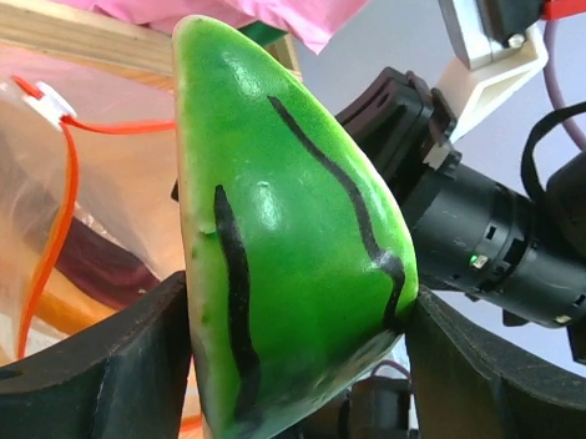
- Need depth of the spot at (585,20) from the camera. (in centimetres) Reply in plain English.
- About 55.4 centimetres from the camera.
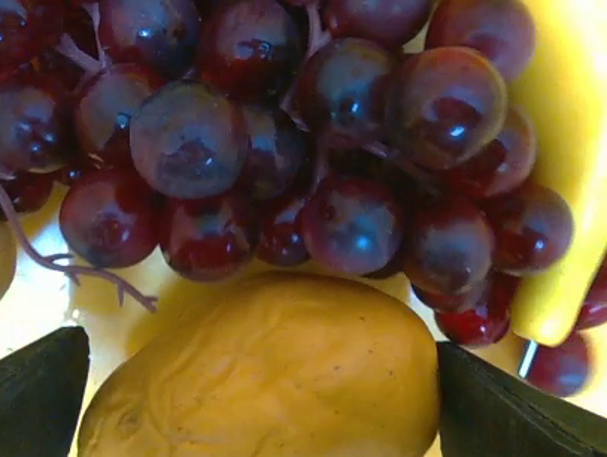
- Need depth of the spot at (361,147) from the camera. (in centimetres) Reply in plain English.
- About 11.7 centimetres from the camera.
